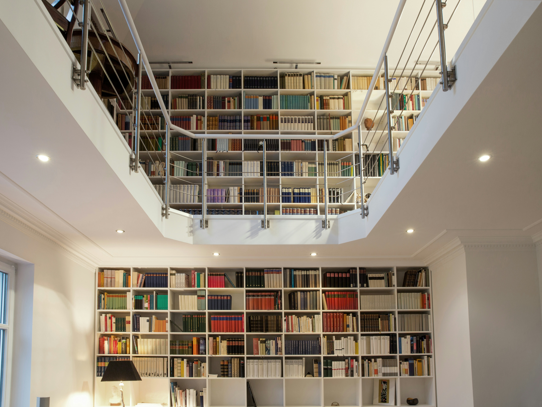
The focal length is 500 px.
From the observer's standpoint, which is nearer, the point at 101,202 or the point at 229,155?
the point at 101,202

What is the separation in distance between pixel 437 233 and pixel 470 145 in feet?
7.36

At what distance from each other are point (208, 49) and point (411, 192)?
148 inches

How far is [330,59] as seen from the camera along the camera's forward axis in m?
6.46

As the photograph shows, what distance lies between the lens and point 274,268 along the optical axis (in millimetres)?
6028

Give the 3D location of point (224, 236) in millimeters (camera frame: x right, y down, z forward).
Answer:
(-465, 325, 4945)

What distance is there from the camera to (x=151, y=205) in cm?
414

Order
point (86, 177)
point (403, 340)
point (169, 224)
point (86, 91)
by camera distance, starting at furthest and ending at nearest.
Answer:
1. point (403, 340)
2. point (169, 224)
3. point (86, 177)
4. point (86, 91)

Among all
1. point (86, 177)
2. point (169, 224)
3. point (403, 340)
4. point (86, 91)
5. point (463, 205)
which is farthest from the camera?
point (403, 340)

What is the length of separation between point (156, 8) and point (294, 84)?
1.92 metres

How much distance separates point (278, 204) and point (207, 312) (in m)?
1.54

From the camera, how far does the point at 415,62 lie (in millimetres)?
6717

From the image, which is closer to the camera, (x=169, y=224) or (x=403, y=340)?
(x=169, y=224)

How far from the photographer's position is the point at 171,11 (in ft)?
18.8

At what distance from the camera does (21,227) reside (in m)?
4.07

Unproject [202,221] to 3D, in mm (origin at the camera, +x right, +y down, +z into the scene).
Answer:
(-681, 179, 4916)

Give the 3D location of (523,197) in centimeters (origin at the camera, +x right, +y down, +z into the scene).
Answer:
(186, -4, 367)

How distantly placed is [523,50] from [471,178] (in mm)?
1484

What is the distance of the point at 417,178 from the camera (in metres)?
3.22

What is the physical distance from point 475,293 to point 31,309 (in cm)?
417

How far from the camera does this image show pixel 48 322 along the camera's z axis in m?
4.57

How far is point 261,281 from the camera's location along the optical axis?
597 cm

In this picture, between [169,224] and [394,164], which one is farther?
[169,224]
